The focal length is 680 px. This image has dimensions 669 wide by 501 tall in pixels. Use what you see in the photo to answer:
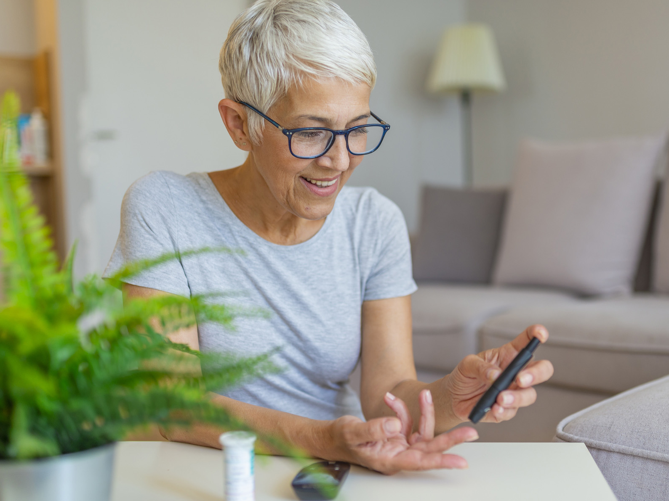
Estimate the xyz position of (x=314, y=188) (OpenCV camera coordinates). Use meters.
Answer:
(-0.03, -0.09, 0.97)

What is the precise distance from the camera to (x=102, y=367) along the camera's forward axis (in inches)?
17.0

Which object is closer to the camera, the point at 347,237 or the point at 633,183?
the point at 347,237

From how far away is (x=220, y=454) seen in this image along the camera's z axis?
0.73 metres

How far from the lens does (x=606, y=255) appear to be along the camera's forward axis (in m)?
2.25

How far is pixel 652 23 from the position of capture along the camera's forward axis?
300 cm

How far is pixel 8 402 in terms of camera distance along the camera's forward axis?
433mm

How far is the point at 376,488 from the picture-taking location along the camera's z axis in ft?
2.03

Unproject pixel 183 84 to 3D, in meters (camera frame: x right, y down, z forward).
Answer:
(-0.76, -0.84, 3.47)

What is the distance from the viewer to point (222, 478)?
657 mm

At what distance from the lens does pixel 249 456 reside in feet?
1.81

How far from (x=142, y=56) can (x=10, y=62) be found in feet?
2.97

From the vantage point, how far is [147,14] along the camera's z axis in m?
3.37

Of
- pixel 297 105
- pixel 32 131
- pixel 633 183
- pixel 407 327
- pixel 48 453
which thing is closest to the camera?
pixel 48 453

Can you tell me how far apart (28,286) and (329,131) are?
0.54 meters

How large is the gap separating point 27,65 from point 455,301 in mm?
2896

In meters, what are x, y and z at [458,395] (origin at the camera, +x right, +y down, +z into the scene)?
(0.16, 0.18, 0.84)

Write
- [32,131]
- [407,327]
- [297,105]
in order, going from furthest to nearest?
[32,131], [407,327], [297,105]

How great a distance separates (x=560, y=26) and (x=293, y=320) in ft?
9.59

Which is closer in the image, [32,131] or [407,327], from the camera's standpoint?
[407,327]

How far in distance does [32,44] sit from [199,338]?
342 centimetres

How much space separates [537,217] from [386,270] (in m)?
1.46

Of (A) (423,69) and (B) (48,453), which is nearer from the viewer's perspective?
(B) (48,453)
